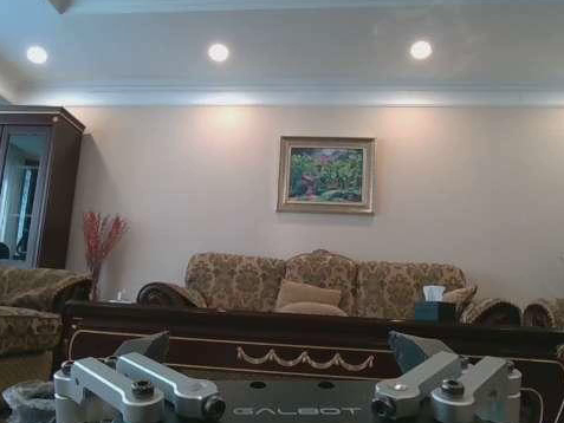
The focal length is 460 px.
Would pixel (331, 12) be more than 2 meters from the camera in this shot? Return JSON.
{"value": true}
Range to pixel (455, 57) (m)? Return JSON.
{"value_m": 3.68}
distance pixel (406, 199) and pixel (455, 57)
I need it in m. Return JSON.
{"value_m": 1.15}
What's the straight distance from pixel (129, 190) over to pixel (325, 255) (m)? Return JSON.
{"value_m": 1.80}
Would pixel (406, 199) be more than 3 meters from the camera in this shot? Return JSON.
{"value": true}
